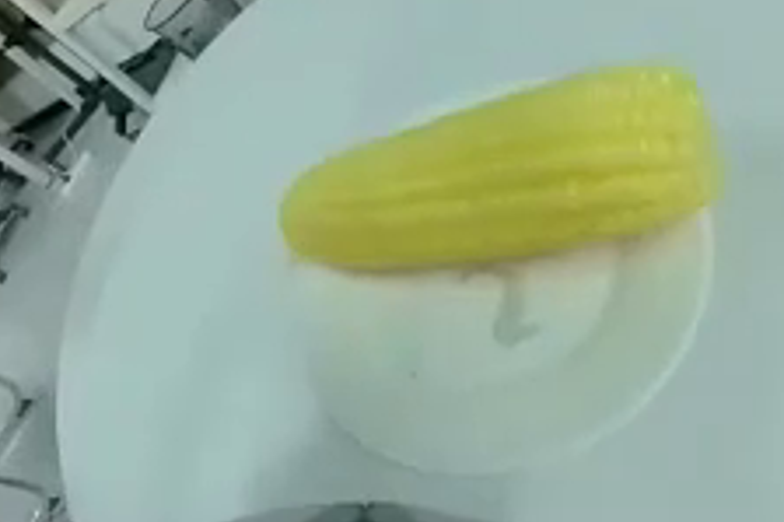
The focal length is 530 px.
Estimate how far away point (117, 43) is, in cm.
254.5
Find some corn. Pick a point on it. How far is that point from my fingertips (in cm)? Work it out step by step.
Where the fingertips would meet: at (332, 504), depth ≈ 10.7 cm
Corn: at (502, 173), depth ≈ 15.5 cm
Ahead = object depth − fingertip depth = 15.5 − 10.7 = 4.8 cm
Right of the fingertips ≈ 4.8 cm
Down from the fingertips ≈ -7.7 cm
Total distance = √(ahead² + right² + down²) = √(4.8² + 4.8² + (-7.7)²) = 10.3 cm
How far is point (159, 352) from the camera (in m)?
0.293
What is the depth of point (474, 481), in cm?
17.2
